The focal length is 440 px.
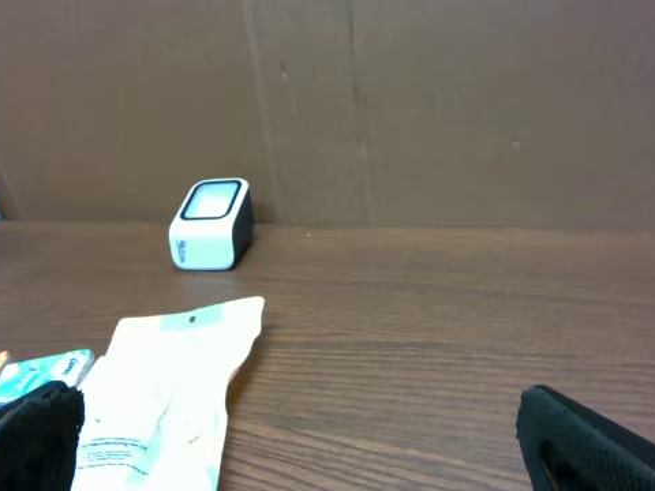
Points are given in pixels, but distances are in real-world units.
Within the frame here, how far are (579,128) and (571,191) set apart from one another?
77 mm

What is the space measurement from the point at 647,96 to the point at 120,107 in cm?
73.0

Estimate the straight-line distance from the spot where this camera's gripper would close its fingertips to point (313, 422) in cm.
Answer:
25.5

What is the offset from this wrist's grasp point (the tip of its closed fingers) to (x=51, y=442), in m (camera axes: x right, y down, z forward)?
(-0.048, 0.003, -0.013)

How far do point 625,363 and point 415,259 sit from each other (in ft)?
0.787

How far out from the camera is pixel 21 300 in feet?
1.825

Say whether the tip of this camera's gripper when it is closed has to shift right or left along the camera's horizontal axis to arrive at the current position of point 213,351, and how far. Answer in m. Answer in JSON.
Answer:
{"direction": "left", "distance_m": 0.094}

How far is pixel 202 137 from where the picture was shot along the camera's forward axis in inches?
27.03

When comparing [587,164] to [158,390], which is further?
[587,164]

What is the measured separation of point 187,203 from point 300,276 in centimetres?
19.5

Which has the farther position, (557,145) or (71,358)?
(557,145)

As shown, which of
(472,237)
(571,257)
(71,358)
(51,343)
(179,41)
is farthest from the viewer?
(179,41)

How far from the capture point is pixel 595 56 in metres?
0.488

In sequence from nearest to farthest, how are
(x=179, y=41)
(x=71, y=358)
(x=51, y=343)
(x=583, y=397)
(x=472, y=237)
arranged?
(x=583, y=397) → (x=71, y=358) → (x=51, y=343) → (x=472, y=237) → (x=179, y=41)

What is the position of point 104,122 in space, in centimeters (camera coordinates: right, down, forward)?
(-38.5, -21.3, 74.3)

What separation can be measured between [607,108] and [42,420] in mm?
593

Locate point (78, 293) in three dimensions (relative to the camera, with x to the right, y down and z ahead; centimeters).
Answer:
(-32.3, 6.3, 55.9)

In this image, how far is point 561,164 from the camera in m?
0.546

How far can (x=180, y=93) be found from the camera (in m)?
0.666

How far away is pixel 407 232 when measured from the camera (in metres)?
0.616

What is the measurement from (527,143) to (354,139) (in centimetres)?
21.7

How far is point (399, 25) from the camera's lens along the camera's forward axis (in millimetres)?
532

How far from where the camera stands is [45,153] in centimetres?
83.2

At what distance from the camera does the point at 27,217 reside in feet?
3.097

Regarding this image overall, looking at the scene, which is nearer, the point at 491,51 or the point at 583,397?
the point at 583,397

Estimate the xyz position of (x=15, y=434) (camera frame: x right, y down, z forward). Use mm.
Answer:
(-53, 32, 72)

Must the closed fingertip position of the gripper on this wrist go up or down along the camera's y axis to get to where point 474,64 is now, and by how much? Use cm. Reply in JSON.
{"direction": "up", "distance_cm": 24.8}
